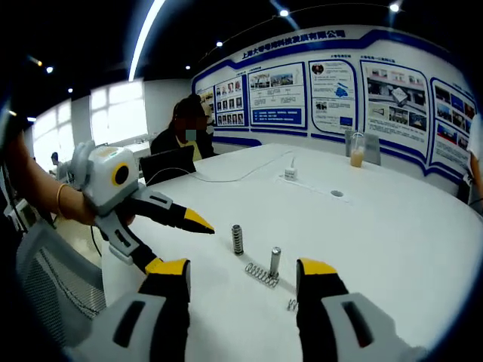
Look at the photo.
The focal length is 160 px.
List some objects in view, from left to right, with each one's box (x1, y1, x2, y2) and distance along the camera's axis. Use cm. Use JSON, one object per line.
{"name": "black laptop", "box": [140, 146, 196, 186], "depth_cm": 56.6}
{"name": "wall poster", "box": [197, 87, 214, 122], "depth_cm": 364.1}
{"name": "wall poster", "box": [215, 76, 246, 127], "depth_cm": 316.7}
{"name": "metal spring", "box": [232, 225, 244, 255], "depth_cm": 22.7}
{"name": "metal spring", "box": [245, 262, 279, 288], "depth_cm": 21.2}
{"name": "wall poster", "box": [248, 63, 306, 128], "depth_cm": 225.4}
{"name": "metal pin", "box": [269, 247, 281, 276], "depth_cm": 18.1}
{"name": "white power adapter", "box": [285, 157, 297, 181], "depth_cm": 50.9}
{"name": "metal spring", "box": [287, 299, 298, 311], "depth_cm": 15.7}
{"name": "wall poster", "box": [309, 60, 357, 134], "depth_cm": 152.8}
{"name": "gray mesh chair", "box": [345, 130, 381, 165], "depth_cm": 121.5}

